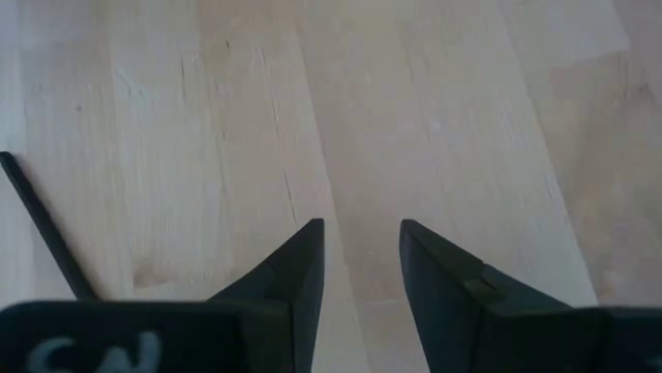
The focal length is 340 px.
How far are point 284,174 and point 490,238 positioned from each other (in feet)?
0.28

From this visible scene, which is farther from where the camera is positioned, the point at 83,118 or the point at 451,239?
the point at 83,118

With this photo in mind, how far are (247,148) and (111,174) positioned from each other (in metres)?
0.06

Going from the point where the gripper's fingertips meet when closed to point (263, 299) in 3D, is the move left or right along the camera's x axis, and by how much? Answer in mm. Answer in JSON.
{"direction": "left", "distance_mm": 23}

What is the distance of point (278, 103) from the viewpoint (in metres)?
0.15

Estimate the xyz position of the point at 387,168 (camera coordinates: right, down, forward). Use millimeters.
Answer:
(23, -8, 137)

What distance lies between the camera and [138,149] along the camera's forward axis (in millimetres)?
147

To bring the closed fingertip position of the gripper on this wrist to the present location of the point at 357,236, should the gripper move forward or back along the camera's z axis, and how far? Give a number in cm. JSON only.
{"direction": "forward", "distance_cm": 2.3}

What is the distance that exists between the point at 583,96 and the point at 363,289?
0.388ft

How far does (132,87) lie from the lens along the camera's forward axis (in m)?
0.15

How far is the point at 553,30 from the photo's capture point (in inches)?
5.60

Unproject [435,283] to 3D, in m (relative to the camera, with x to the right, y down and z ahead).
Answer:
(0.025, 0.022, 0.079)

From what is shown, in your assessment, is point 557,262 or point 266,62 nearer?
point 557,262

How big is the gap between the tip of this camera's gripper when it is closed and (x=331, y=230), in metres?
0.03

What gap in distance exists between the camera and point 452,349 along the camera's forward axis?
0.236 feet

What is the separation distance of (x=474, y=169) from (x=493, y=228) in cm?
2.4

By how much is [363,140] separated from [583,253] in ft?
0.31

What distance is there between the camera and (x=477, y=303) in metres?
0.06

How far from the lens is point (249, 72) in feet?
0.49

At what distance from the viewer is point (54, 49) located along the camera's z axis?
16.0 cm

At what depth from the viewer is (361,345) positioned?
12.5cm

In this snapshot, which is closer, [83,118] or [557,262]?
[557,262]

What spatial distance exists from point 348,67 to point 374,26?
23 mm

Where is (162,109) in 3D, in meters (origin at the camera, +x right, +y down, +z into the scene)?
(-0.075, -0.035, 0.149)

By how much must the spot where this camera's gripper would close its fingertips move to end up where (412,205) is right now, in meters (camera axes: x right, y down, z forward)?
(0.022, -0.011, 0.024)
